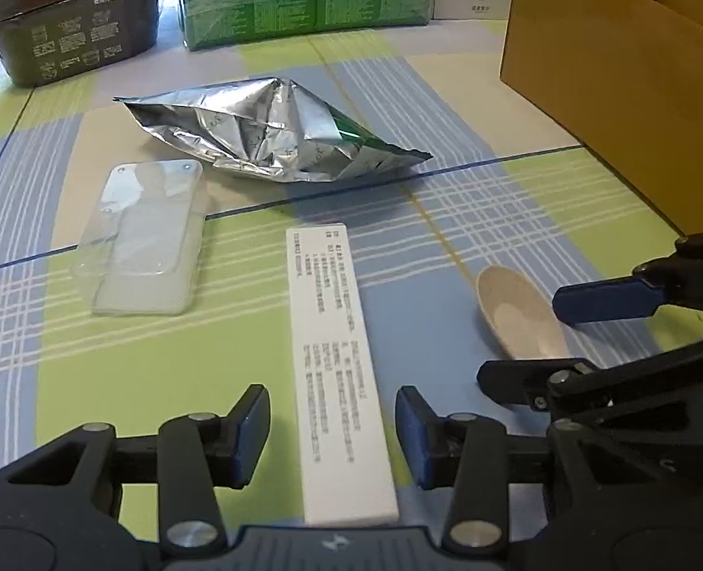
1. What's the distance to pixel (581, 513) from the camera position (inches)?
About 2.4 inches.
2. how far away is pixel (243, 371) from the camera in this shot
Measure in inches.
Around 7.8 inches.
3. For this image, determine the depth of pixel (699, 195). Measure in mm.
243 millimetres.
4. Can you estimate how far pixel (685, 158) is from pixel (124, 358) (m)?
roughly 0.335 metres
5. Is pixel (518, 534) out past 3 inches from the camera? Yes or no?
yes
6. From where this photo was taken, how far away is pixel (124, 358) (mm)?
Estimated at 199 millimetres.
